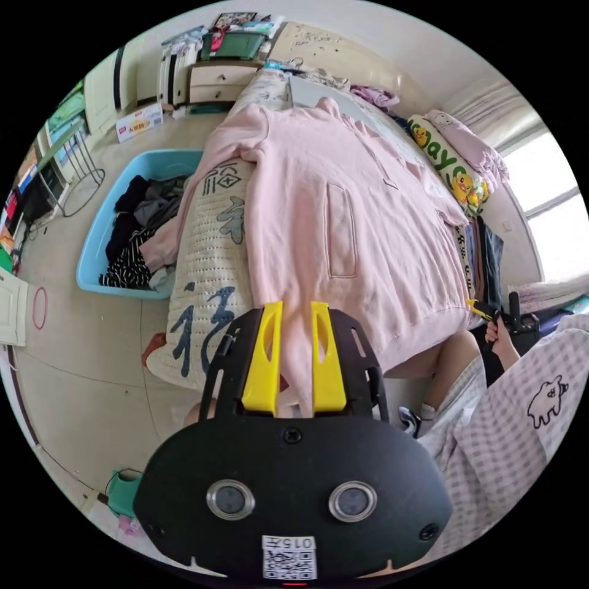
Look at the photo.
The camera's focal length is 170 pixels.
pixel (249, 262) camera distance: 18.1 centimetres
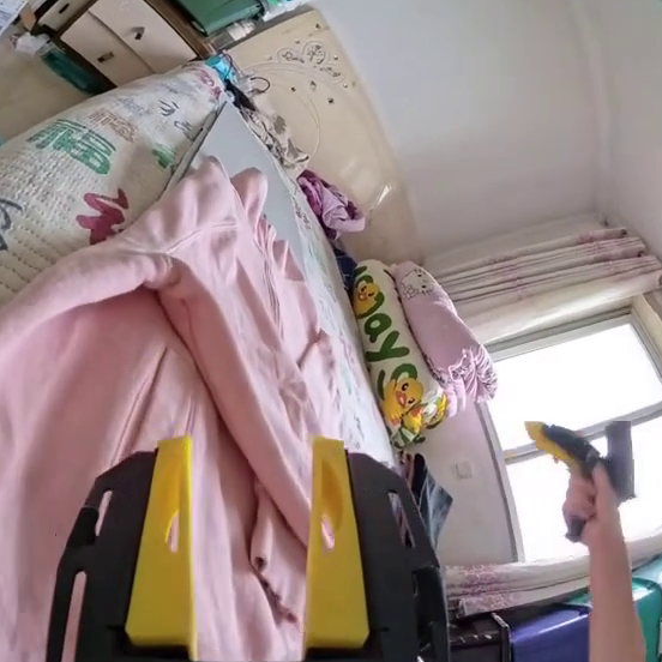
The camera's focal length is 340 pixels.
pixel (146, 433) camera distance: 18.2 centimetres
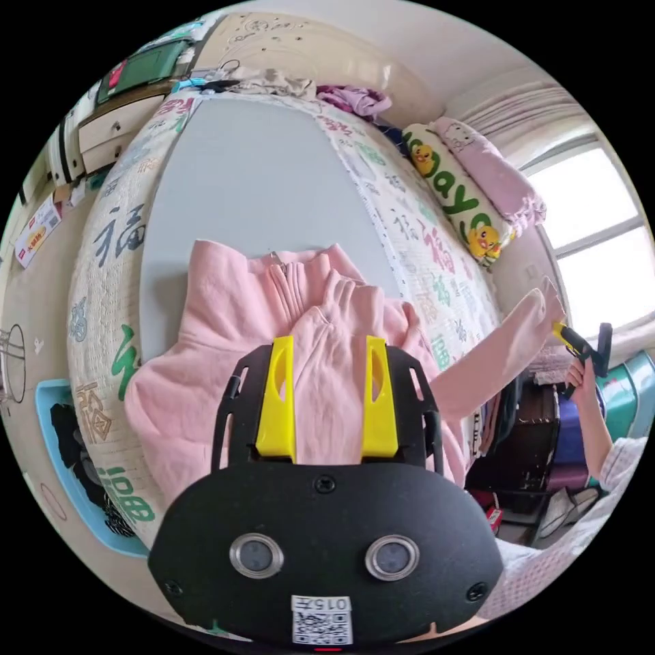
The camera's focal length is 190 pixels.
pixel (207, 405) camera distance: 18.7 centimetres
